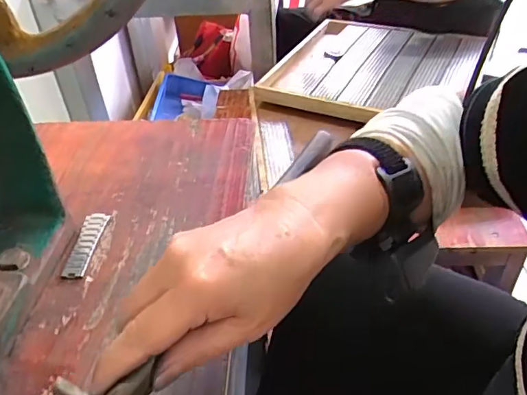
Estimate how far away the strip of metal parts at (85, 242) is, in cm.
41.6
